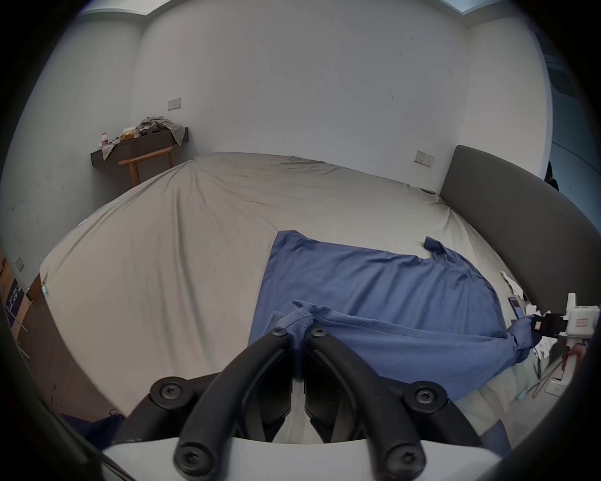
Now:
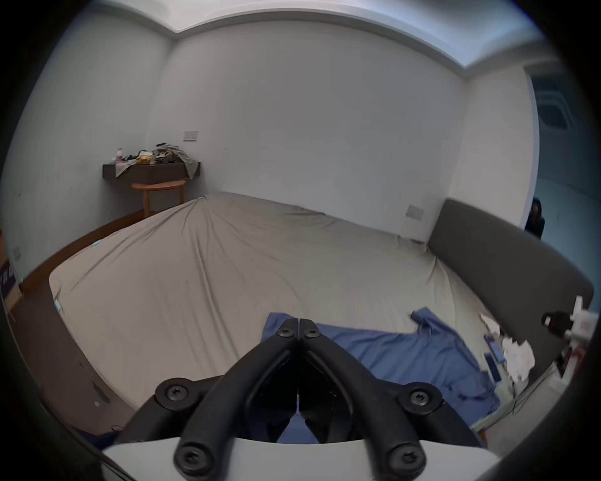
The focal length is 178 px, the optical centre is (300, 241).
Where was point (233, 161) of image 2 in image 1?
[222, 119]
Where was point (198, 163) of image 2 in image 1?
[185, 129]
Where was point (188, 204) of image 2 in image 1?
[176, 167]
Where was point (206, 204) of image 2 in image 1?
[194, 165]
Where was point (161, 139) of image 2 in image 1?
[146, 116]
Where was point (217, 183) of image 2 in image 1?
[207, 145]
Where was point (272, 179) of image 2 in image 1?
[264, 132]
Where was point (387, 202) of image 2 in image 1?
[393, 148]
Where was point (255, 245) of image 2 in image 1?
[241, 193]
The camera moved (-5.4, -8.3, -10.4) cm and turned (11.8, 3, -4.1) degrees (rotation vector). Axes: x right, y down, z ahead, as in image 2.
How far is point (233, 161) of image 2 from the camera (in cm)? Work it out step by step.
Match in image 1: (222, 119)
Lens distortion: too large to triangulate
Estimated depth ≈ 138.5 cm
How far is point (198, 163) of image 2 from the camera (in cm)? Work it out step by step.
Match in image 1: (185, 129)
Lens distortion: too large to triangulate
Estimated depth ≈ 140.3 cm
